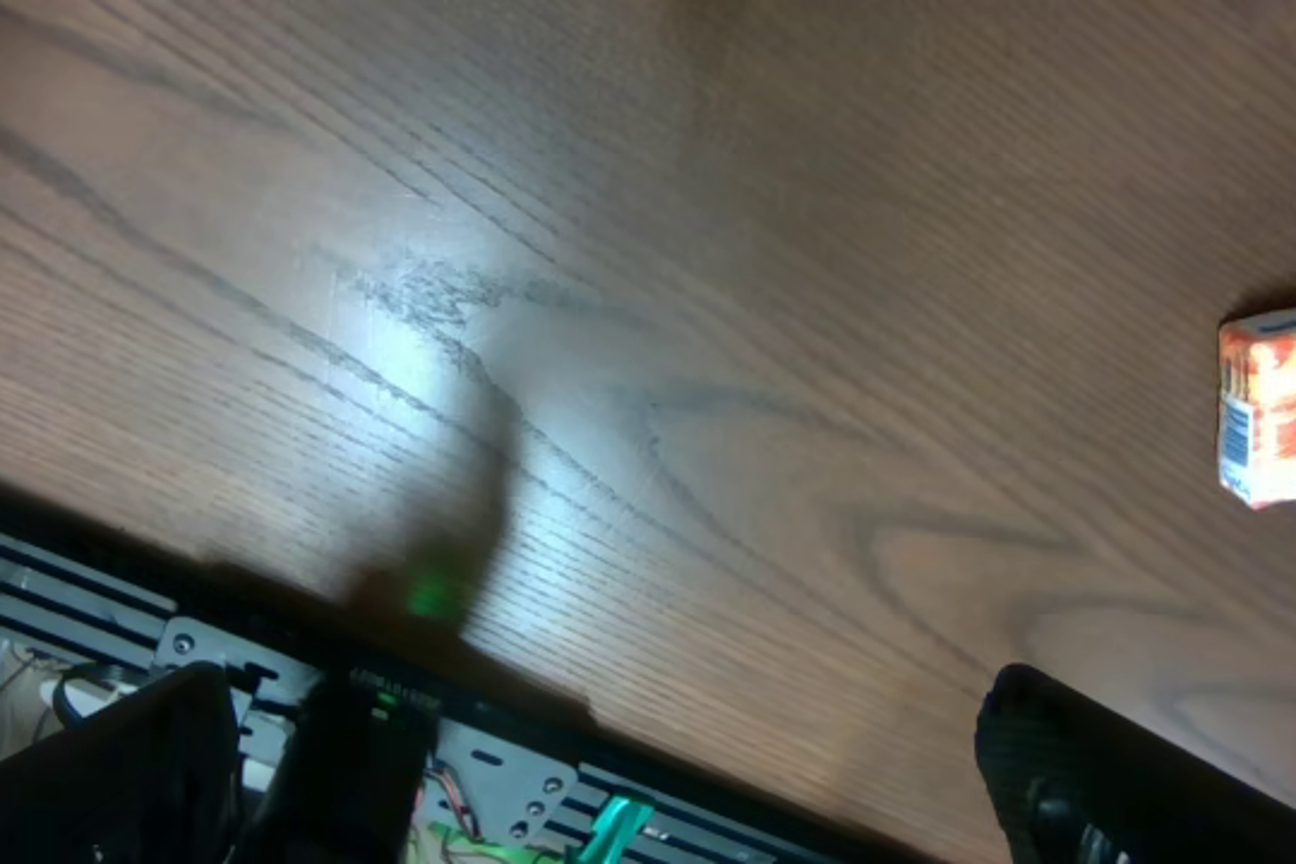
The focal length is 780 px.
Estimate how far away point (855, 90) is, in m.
0.263
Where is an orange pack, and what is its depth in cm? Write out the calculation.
Location: (1294, 351)
Endpoints: (1291, 310), (1291, 498)
Apparent size = 498 - 310 = 188 px
Physical size ~ 7.3 cm
Distance from the camera = focal length * physical size / apparent size = 780 * 7.3 / 188 = 30.3 cm
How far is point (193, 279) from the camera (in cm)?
29.3
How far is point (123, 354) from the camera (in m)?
0.307
